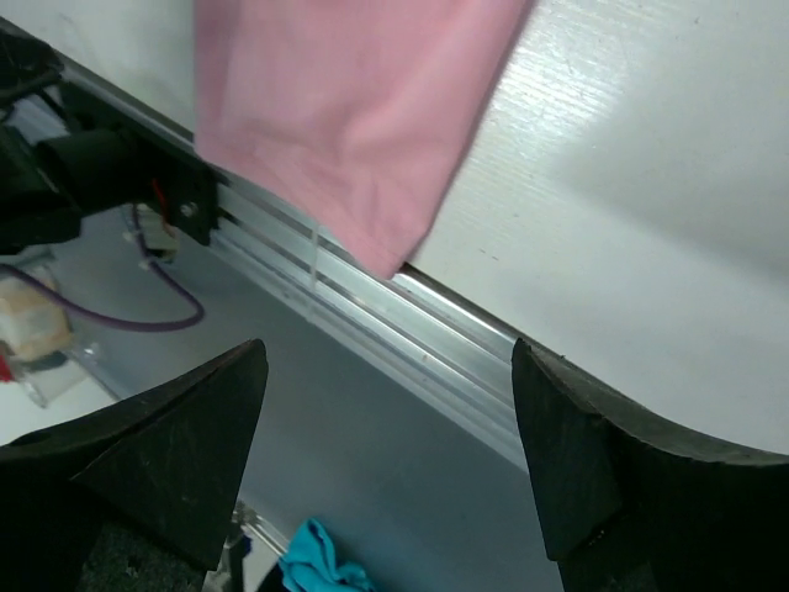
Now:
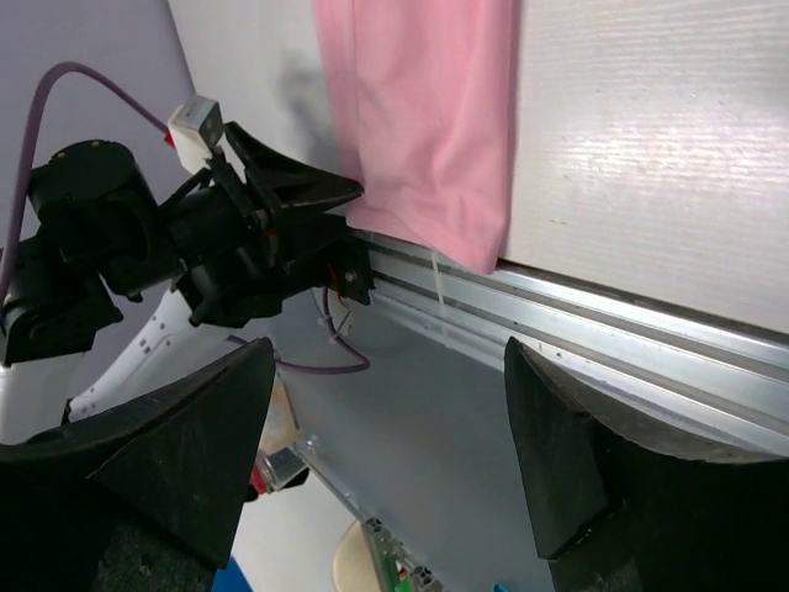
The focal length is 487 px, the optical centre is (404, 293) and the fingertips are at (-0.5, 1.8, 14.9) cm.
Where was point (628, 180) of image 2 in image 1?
[588, 246]
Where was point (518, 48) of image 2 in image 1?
[516, 41]
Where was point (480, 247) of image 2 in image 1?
[388, 250]
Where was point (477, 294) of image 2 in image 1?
[359, 282]
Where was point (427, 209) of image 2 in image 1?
[325, 180]
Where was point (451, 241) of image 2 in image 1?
[353, 232]
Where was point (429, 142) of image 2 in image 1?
[351, 104]
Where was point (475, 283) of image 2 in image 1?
[359, 270]
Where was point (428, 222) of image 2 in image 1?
[324, 198]
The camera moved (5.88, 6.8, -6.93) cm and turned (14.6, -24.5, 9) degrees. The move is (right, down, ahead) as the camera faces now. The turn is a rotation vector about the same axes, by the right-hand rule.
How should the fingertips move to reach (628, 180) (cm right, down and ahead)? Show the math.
Match in image 1: (588, 246)
Lens distortion: small
Corrected for the turn = (588, 246) rotated by (-14.6, 24.5, -9) degrees = (891, 320)
Disparity in x = 891 − 628 = 263 px
Pixels from centre = 891 − 404 = 487 px
Depth = (focal length × move right − pixels from centre × move ahead) ÷ disparity = (487 × 5.88 − 487 × (-6.93)) ÷ 263 = (2863.56 − (-3374.91)) ÷ 263 = 6238.47 ÷ 263 = 23.7 cm
Right of the camera = (x − centre x) × depth ÷ focal length = (628 − 404) × 23.7 ÷ 487 = 10.9 cm
Down from the camera = (y − centre y) × depth ÷ focal length = (180 − 293) × 23.7 ÷ 487 = -5.5 cm
Offset = (right, down, depth) − fingertips = (10.9, -5.5, 23.7) − (-0.5, 1.8, 14.9) = (11.4, -7.3, 8.8) cm
Would closing now pinch that exact spot? no
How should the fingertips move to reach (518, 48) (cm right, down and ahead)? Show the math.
Match in image 1: (516, 41)
Lens distortion: small
Corrected for the turn = (516, 41) rotated by (-14.6, 24.5, -9) degrees = (709, 120)
Disparity in x = 709 − 518 = 191 px
Pixels from centre = 709 − 404 = 305 px
Depth = (focal length × move right − pixels from centre × move ahead) ÷ disparity = (487 × 5.88 − 305 × (-6.93)) ÷ 191 = (2863.56 − (-2113.65)) ÷ 191 = 4977.21 ÷ 191 = 26.1 cm
Right of the camera = (x − centre x) × depth ÷ focal length = (518 − 404) × 26.1 ÷ 487 = 6.1 cm
Down from the camera = (y − centre y) × depth ÷ focal length = (48 − 293) × 26.1 ÷ 487 = -13.1 cm
Offset = (right, down, depth) − fingertips = (6.1, -13.1, 26.1) − (-0.5, 1.8, 14.9) = (6.6, -14.9, 11.2) cm
Would closing now pinch that exact spot? no
